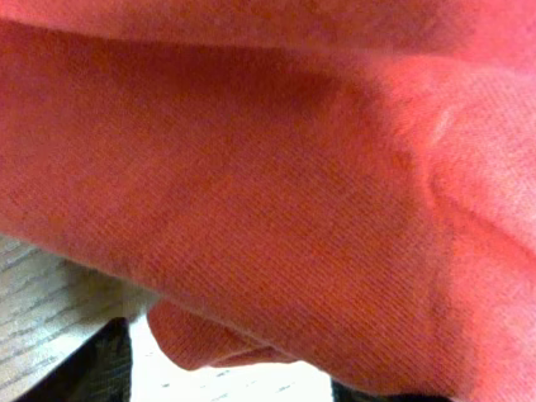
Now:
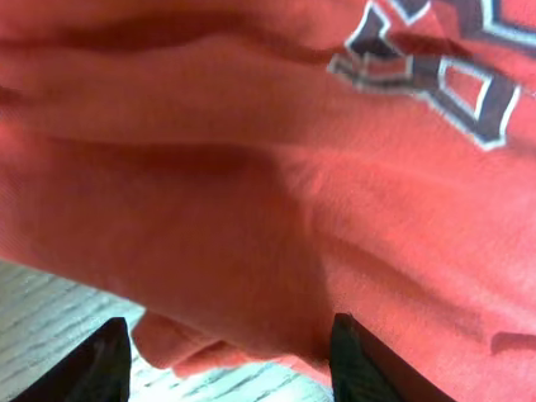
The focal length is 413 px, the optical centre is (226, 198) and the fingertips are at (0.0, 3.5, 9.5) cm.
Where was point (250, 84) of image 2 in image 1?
out of view
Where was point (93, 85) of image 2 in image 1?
out of view
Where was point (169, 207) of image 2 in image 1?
[213, 150]
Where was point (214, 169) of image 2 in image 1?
[284, 98]
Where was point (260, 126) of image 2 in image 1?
[368, 19]
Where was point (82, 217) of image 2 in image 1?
[81, 163]
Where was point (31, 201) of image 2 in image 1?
out of view
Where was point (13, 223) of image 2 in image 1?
out of view
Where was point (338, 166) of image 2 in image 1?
[481, 101]
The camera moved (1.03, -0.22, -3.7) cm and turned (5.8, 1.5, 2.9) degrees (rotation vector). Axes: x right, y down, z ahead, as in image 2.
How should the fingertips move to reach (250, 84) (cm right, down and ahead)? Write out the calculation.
In image 1: out of view, so can't triangulate
Depth by eye: about 11.2 cm
Right of the camera = (x - centre x) * depth / focal length = (250 - 226) * 11.2 / 413 = 0.7 cm
Down from the camera = (y - centre y) * depth / focal length = (84 - 198) * 11.2 / 413 = -3.1 cm
From the fingertips = (right, down, depth) - fingertips = (0.7, -3.1, 11.2) - (0.0, 3.5, 9.5) = (0.7, -6.6, 1.7) cm
If I closed now, would that point be between the fingertips? no
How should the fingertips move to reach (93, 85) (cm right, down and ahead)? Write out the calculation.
In image 1: out of view, so can't triangulate
Depth by eye: about 10.9 cm
Right of the camera = (x - centre x) * depth / focal length = (93 - 226) * 10.9 / 413 = -3.5 cm
Down from the camera = (y - centre y) * depth / focal length = (85 - 198) * 10.9 / 413 = -3.0 cm
From the fingertips = (right, down, depth) - fingertips = (-3.5, -3.0, 10.9) - (0.0, 3.5, 9.5) = (-3.5, -6.5, 1.4) cm
If I closed now, would that point be between the fingertips? no
